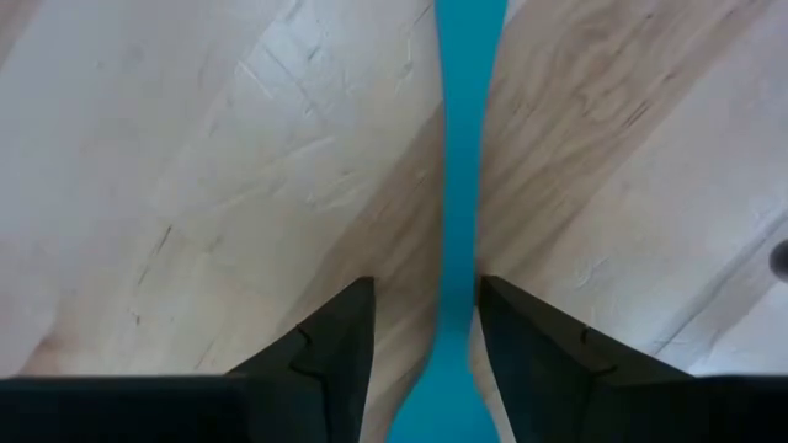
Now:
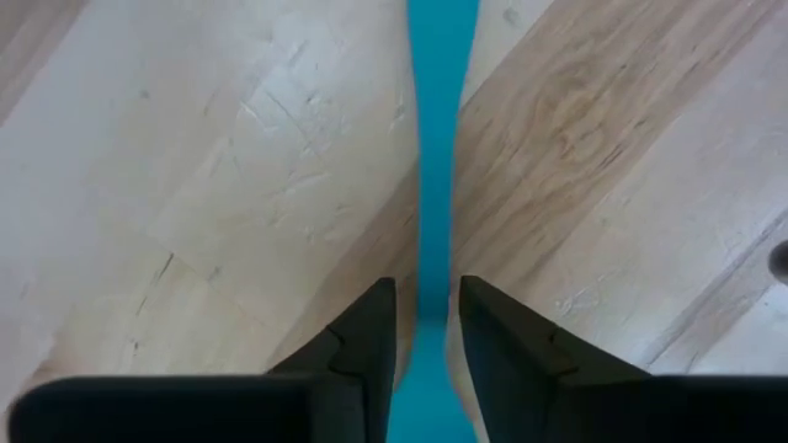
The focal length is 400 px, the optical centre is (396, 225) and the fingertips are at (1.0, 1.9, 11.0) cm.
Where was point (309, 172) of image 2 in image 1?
[312, 136]
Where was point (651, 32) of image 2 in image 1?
out of view
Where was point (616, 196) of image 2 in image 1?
[639, 158]
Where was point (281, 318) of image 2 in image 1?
[284, 293]
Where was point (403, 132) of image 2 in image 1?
[411, 90]
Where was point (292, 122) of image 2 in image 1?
[293, 82]
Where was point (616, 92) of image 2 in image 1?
[641, 44]
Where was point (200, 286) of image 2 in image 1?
[200, 258]
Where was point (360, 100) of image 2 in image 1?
[365, 56]
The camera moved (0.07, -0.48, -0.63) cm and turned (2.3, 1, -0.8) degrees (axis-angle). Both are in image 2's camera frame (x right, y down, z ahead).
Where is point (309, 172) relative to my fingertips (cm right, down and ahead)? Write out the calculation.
Match in image 1: (312, 136)
Lens distortion: small
Without the rotation = (312, 136) rotated by (-2.3, -1, 0.8) degrees = (307, 151)
Shift in y = 151 - 172 = -21 px
Pixels from centre = 151 - 225 = -74 px
Depth = (focal length · move down - pixels from centre · move ahead) / shift = (400 · (-0.48) - (-74) · (-0.63)) / (-21) = (-192 - 46.62) / (-21) = -238.62 / (-21) = 11.4 cm
Right of the camera = (x - centre x) · depth / focal length = (309 - 396) · 11.4 / 400 = -2.5 cm
Down from the camera = (y - centre y) · depth / focal length = (172 - 225) · 11.4 / 400 = -1.5 cm
Offset = (right, down, depth) - fingertips = (-2.5, -1.5, 11.4) - (1.0, 1.9, 11.0) = (-3.5, -3.4, 0.4) cm
If I closed now, would that point be between the fingertips? no
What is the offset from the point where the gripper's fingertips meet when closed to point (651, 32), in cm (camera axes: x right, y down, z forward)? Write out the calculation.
Match in image 1: out of view, so can't triangulate
Estimated depth ≈ 11.0 cm
Right of the camera = (x - centre x) · depth / focal length = (651 - 396) · 11.0 / 400 = 7.0 cm
Down from the camera = (y - centre y) · depth / focal length = (32 - 225) · 11.0 / 400 = -5.3 cm
Offset = (right, down, depth) - fingertips = (7.0, -5.3, 11.0) - (1.0, 1.9, 11.0) = (6.0, -7.2, 0.0) cm
If I closed now, would that point be between the fingertips? no
